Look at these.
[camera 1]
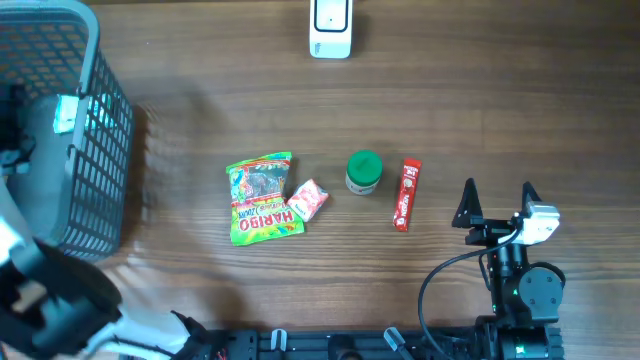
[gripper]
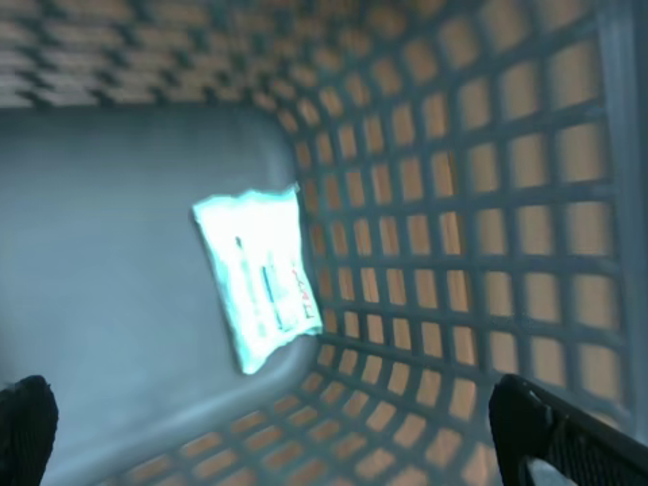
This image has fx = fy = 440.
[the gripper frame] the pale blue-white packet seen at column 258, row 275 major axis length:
4.6 in
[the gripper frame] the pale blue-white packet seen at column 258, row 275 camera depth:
12.8 in
